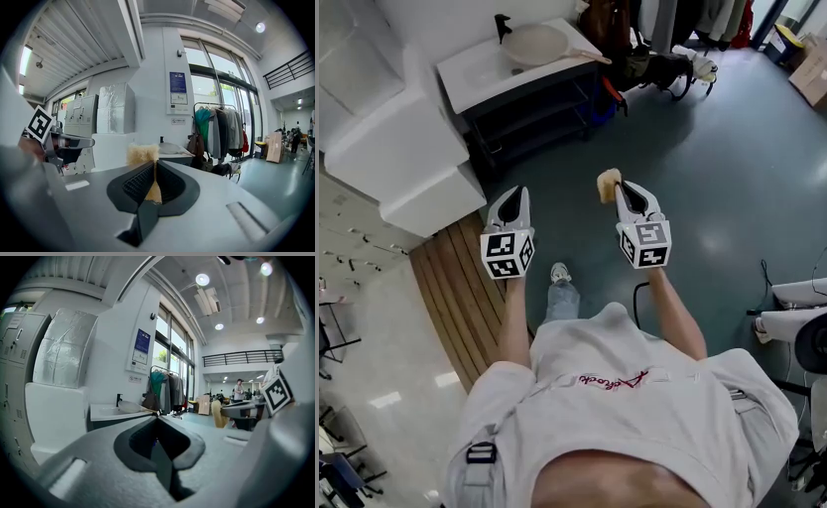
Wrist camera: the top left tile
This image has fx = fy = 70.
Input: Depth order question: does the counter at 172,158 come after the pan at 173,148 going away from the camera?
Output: nope
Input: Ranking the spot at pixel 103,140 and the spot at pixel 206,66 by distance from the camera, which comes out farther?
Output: the spot at pixel 206,66
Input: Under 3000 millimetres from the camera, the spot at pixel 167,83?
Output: yep
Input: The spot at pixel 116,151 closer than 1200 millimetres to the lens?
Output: yep
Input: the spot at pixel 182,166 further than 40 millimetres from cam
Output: yep
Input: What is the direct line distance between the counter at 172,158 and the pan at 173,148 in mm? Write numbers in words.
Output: two hundred twenty-three millimetres
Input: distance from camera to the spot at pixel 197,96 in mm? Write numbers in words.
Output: one thousand five hundred seventy-two millimetres
